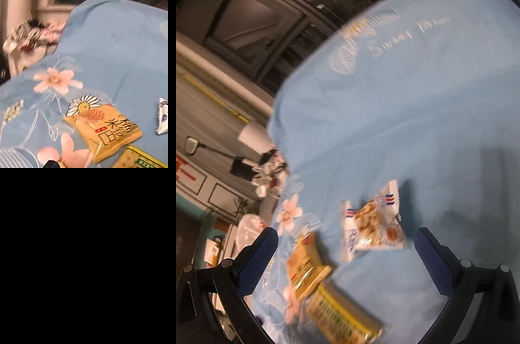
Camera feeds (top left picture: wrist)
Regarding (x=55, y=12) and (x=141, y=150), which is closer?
(x=141, y=150)

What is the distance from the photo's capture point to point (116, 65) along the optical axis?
0.422 metres

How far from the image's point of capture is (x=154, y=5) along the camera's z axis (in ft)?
3.161

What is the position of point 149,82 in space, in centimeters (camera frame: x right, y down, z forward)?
(15.7, -0.6, 36.1)

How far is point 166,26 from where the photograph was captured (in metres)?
0.424

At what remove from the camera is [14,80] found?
13.46 inches

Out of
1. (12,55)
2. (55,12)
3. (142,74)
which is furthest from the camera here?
(55,12)

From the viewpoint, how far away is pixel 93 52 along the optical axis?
46.6 cm

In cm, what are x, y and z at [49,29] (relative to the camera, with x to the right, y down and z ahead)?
(-14.0, -20.7, 57.1)

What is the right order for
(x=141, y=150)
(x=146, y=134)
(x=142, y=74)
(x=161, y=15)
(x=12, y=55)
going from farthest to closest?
(x=12, y=55) > (x=161, y=15) > (x=142, y=74) > (x=146, y=134) > (x=141, y=150)

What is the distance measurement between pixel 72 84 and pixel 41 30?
336 millimetres

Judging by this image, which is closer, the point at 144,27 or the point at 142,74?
the point at 142,74

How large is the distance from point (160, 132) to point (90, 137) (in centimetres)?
10.9

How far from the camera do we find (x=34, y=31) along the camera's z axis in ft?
1.679

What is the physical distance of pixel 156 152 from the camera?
18.9cm

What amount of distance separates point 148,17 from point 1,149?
50.2 centimetres

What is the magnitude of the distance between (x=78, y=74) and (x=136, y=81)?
0.450ft

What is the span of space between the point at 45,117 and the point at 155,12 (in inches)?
17.96

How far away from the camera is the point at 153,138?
210 millimetres

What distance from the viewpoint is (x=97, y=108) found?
0.752 ft

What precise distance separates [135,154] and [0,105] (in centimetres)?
24.3

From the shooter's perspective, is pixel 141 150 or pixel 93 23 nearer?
pixel 141 150

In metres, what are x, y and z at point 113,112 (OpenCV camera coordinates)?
(0.042, 0.040, 0.219)
